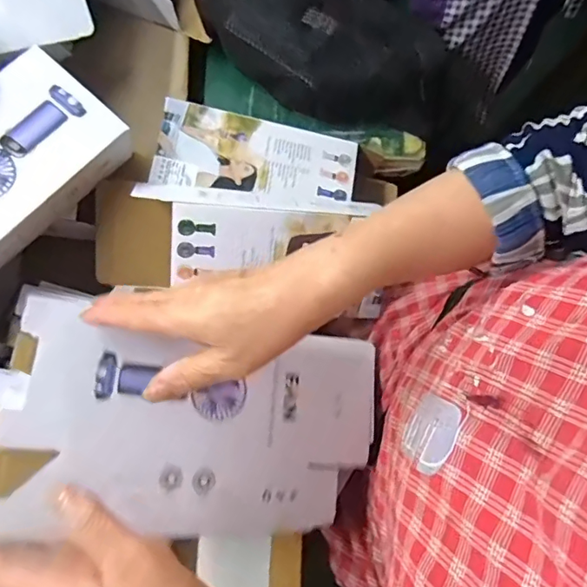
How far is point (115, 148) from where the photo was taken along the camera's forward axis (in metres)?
0.42

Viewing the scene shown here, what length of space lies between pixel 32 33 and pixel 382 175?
356mm

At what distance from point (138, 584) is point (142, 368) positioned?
14.3cm

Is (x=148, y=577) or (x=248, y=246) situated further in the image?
(x=248, y=246)

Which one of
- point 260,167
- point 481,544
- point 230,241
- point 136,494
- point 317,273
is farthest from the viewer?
point 260,167

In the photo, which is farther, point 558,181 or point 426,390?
point 426,390

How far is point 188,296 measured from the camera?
0.996 feet

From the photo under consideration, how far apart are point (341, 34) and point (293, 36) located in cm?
4.7

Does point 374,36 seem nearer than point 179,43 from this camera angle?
Yes

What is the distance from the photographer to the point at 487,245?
31.3cm

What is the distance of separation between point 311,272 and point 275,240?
0.14 m

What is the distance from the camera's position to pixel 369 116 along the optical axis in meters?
0.53

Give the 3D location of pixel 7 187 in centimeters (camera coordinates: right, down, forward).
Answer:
(-20.9, -7.7, 37.8)

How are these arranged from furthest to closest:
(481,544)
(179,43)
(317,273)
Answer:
(179,43), (317,273), (481,544)

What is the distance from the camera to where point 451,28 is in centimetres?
51.3

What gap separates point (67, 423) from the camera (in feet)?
1.07

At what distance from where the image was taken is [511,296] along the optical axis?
0.30 m

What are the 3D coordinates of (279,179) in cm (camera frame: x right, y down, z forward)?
(-1.3, -10.8, 48.2)

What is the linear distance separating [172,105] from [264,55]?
0.12m

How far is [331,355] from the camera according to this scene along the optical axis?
1.464 feet

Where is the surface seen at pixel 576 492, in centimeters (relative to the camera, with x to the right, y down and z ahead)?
(11.4, 8.0, 20.4)

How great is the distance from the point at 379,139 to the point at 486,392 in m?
0.34

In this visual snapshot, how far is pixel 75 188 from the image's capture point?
410 mm
